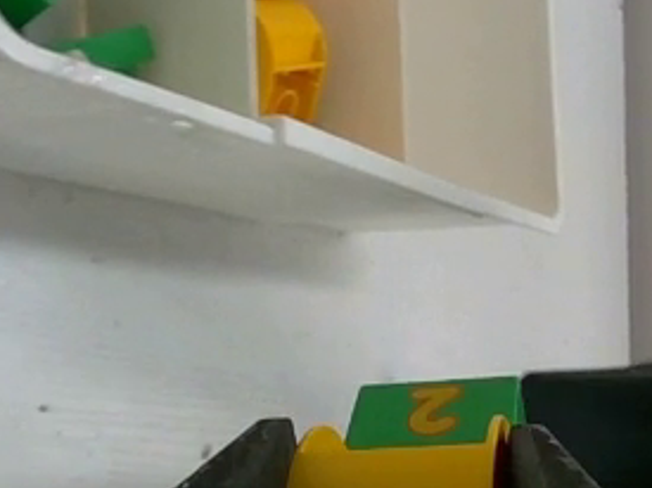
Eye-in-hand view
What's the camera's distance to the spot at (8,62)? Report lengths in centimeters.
About 16.3 cm from the camera.
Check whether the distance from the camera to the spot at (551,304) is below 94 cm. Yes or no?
yes
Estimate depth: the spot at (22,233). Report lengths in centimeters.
Maybe 27.2 cm.
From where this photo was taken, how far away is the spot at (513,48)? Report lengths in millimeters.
396 mm, roughly.
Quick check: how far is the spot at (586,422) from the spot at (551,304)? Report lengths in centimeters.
Looks like 39.9 cm.
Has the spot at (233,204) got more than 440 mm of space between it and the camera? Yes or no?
no
